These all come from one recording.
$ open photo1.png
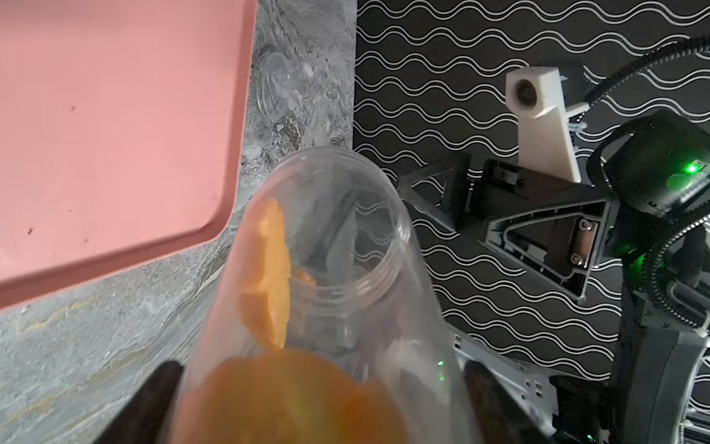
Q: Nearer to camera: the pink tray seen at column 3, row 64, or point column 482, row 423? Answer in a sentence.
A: For the pink tray seen at column 3, row 64 versus point column 482, row 423, closer to the camera is point column 482, row 423.
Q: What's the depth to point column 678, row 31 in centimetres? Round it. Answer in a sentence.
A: In camera coordinates, point column 678, row 31 has a depth of 57 cm.
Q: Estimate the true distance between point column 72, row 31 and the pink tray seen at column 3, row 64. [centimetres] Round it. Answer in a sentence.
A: The direct distance between point column 72, row 31 and the pink tray seen at column 3, row 64 works out to 4 cm.
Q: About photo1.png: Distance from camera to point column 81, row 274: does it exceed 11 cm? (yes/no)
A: Yes
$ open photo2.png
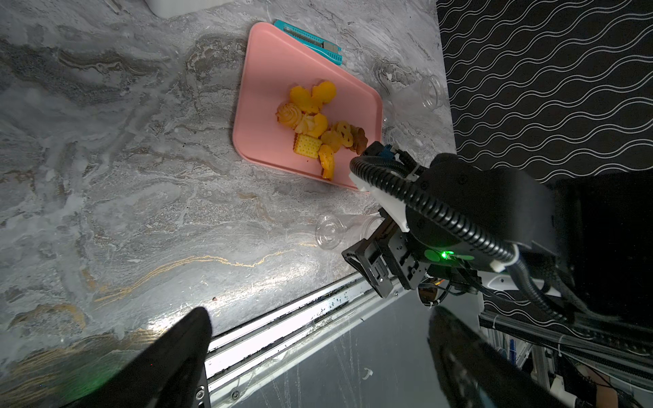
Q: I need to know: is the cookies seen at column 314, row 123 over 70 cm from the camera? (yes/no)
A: No
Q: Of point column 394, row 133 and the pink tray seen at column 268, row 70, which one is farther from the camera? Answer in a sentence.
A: Looking at the pink tray seen at column 268, row 70 and point column 394, row 133, the one further back is point column 394, row 133.
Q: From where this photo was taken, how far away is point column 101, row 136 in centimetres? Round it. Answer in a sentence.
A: The camera sees point column 101, row 136 at a depth of 25 cm.
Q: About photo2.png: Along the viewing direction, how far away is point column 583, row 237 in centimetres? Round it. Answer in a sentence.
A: Point column 583, row 237 appears at a camera distance of 13 cm.
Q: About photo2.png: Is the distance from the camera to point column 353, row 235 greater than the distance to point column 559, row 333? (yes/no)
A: No
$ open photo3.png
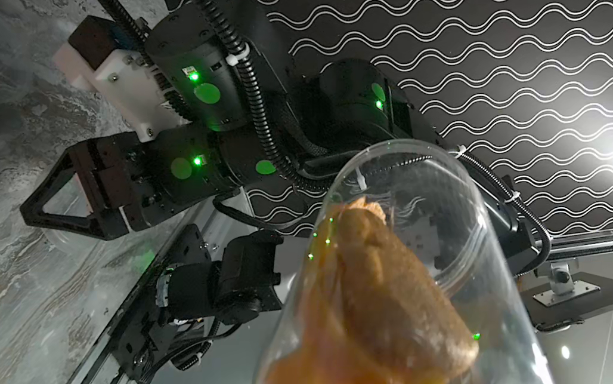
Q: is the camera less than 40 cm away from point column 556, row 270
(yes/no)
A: No
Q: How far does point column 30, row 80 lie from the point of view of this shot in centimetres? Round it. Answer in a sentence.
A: From the look of it, point column 30, row 80 is 42 cm from the camera.
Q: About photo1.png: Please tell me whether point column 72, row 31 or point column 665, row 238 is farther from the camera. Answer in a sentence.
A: Ranking point column 72, row 31 and point column 665, row 238 by depth, the farther comes out as point column 665, row 238.
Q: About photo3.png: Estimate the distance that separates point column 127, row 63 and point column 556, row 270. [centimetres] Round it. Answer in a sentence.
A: The straight-line distance between point column 127, row 63 and point column 556, row 270 is 82 cm.
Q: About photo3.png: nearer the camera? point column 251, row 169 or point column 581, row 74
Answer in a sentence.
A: Between point column 251, row 169 and point column 581, row 74, the lens is nearest to point column 251, row 169.
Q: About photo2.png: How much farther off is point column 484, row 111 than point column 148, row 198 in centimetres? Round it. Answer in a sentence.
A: The depth offset of point column 484, row 111 relative to point column 148, row 198 is 42 cm.
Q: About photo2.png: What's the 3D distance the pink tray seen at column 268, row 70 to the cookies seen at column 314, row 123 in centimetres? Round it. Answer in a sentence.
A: From the pink tray seen at column 268, row 70 to the cookies seen at column 314, row 123 it is 11 cm.
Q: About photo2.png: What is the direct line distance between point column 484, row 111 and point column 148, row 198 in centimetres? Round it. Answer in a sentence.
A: The straight-line distance between point column 484, row 111 and point column 148, row 198 is 86 cm.
